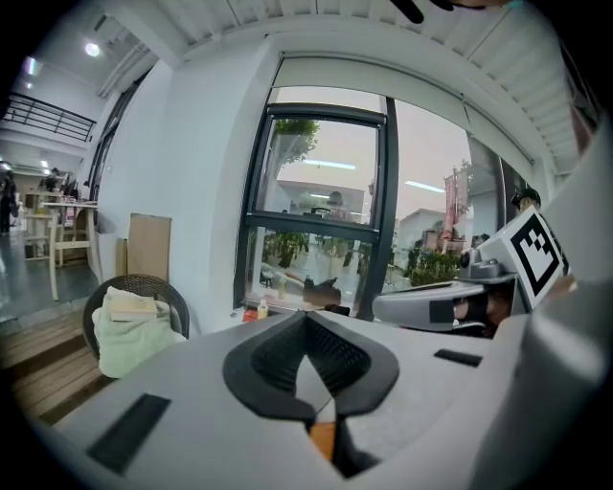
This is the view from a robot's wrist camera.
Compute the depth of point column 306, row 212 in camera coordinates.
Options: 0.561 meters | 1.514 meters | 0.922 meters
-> 0.922 meters
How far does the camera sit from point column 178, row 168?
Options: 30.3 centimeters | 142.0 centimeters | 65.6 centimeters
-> 65.6 centimeters
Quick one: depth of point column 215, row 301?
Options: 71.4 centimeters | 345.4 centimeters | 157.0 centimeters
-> 71.4 centimeters
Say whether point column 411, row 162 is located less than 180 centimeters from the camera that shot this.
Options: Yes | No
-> Yes
